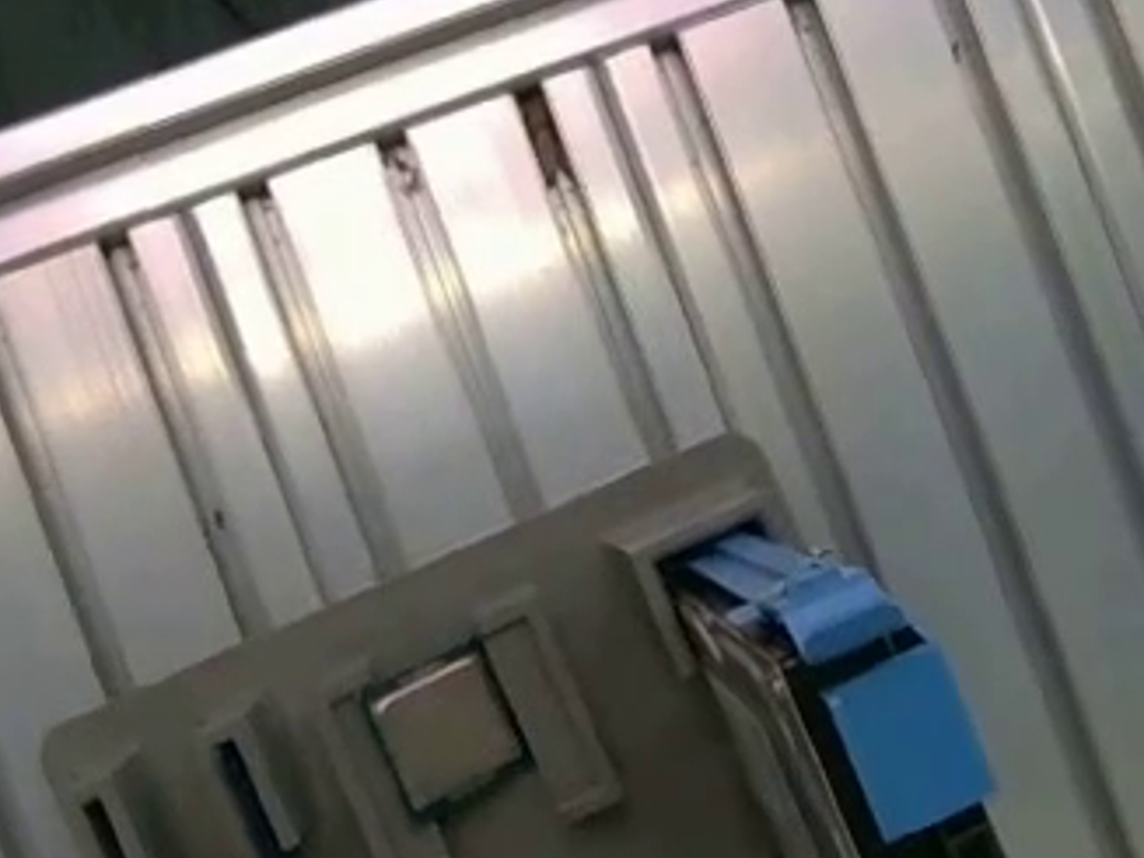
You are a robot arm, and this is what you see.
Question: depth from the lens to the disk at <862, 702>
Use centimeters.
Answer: about 21.8 centimeters

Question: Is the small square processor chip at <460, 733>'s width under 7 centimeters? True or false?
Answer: true

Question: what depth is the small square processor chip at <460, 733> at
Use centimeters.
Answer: about 35.8 centimeters

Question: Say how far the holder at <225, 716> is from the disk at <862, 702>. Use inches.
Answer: about 7.4 inches

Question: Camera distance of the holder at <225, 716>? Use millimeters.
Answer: about 350 millimeters

